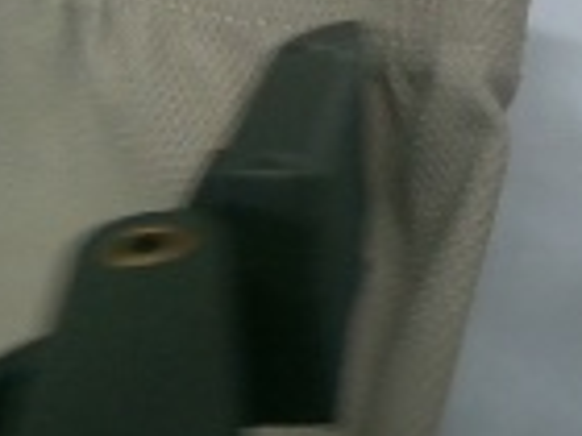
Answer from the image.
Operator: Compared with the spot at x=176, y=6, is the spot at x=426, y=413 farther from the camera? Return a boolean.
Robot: false
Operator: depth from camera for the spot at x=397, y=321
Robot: 3.9 inches
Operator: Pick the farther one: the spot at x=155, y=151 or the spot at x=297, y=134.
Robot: the spot at x=155, y=151
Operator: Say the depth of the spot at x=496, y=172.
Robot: 4.0 inches
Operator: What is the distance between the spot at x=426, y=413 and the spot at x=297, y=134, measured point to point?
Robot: 1.4 inches
